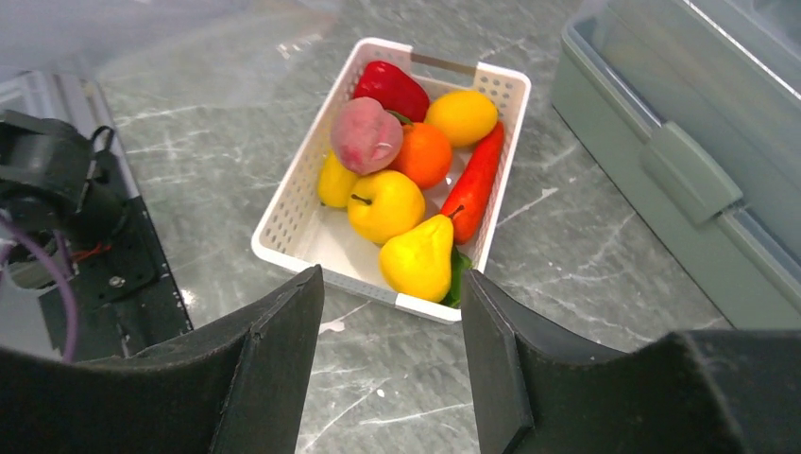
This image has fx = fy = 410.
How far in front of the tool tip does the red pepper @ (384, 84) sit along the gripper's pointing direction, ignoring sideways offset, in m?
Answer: 0.349 m
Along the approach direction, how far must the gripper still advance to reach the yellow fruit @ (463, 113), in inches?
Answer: 12.5 in
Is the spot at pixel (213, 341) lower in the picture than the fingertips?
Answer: Yes
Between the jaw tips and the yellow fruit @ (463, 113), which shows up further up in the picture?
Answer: The yellow fruit @ (463, 113)
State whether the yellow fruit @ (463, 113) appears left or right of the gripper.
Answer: Right
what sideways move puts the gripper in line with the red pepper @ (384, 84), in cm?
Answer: Left 2.2 cm
